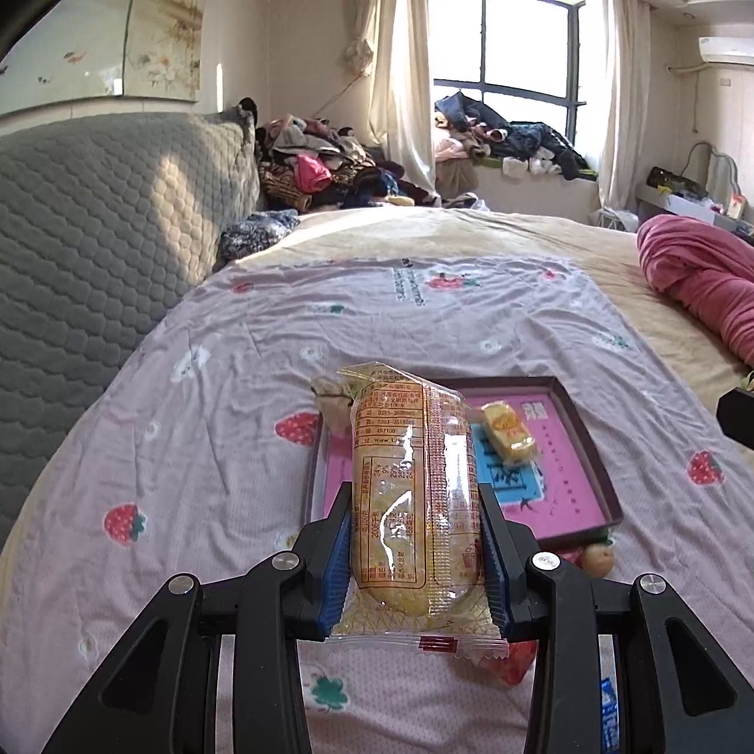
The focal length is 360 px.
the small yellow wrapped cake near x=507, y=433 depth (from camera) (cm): 38.9
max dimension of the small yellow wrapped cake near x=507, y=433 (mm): 86
